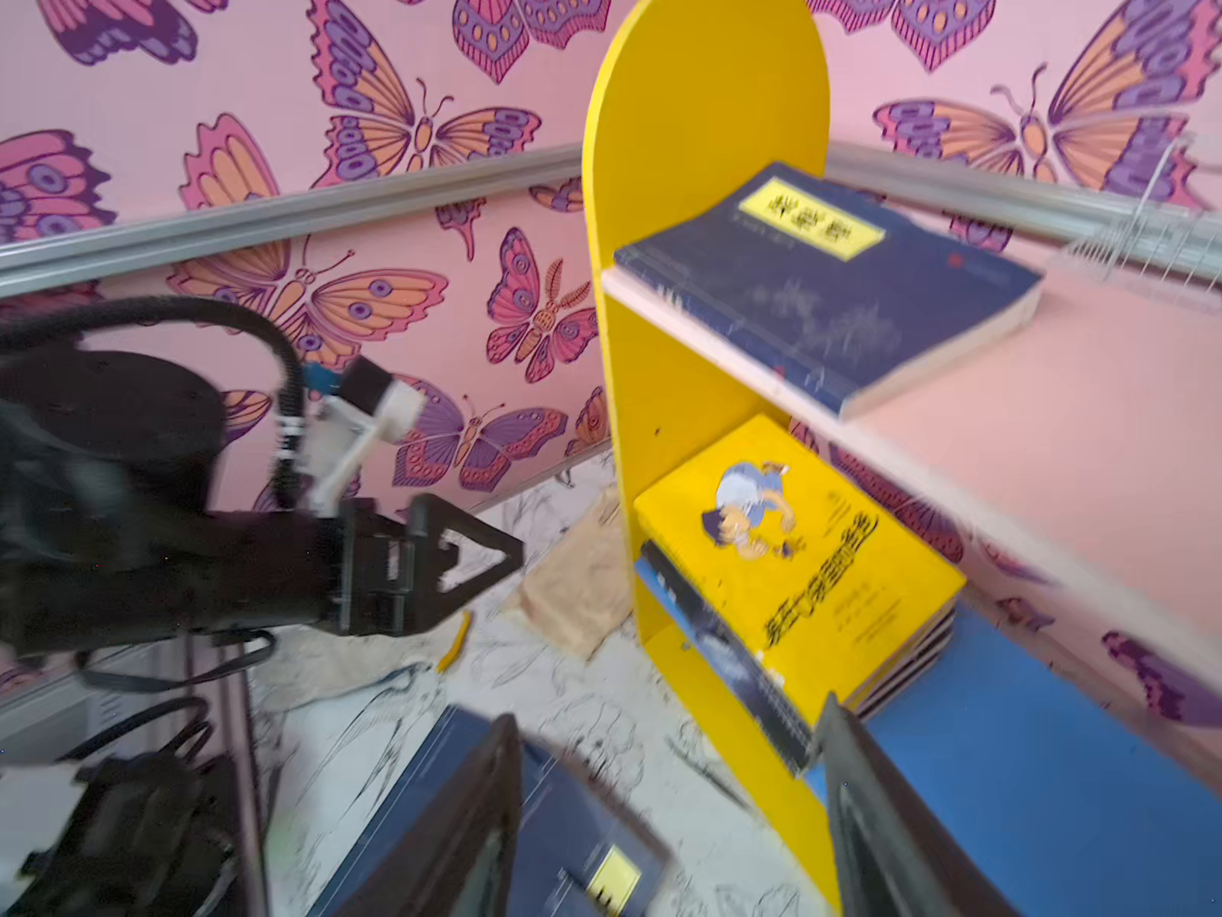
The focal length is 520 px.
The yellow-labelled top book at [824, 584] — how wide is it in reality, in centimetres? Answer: I'd estimate 14.6 centimetres.
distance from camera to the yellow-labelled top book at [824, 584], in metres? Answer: Around 0.364 metres.
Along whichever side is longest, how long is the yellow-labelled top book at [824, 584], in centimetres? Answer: Best guess, 21.1 centimetres.
